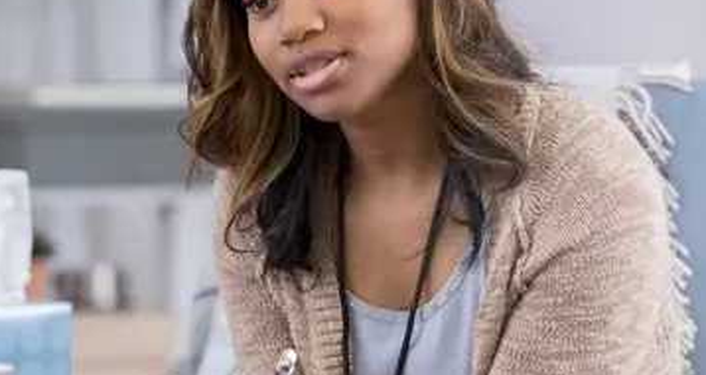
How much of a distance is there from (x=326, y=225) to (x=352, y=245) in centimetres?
3

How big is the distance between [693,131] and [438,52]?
0.90 meters

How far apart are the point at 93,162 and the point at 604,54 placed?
4.13 ft

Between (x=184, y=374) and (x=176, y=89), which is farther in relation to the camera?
(x=176, y=89)

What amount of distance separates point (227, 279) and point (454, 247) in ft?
0.82

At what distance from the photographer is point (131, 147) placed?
7.46 m

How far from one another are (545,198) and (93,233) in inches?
187

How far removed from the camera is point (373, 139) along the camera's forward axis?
128 inches

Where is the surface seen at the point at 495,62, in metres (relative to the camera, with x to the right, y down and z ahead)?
(0.11, -0.10, 3.21)

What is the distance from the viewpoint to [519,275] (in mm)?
3046

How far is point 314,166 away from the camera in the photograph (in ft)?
11.0

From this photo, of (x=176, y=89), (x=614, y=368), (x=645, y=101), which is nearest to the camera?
(x=614, y=368)

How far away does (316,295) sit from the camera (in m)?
3.25

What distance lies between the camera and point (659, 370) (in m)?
3.20

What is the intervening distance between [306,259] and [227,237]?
0.11 meters

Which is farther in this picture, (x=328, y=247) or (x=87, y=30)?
(x=87, y=30)

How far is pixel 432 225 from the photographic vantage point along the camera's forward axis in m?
3.18

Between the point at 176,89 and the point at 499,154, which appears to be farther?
the point at 176,89

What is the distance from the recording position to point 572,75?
4.04 m

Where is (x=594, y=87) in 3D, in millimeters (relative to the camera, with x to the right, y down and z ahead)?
(237, -98, 3968)

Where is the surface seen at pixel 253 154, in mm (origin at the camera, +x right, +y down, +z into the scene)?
(-82, -27, 3339)

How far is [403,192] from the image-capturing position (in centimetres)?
327

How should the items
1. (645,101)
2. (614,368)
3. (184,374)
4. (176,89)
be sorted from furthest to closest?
(176,89), (184,374), (645,101), (614,368)
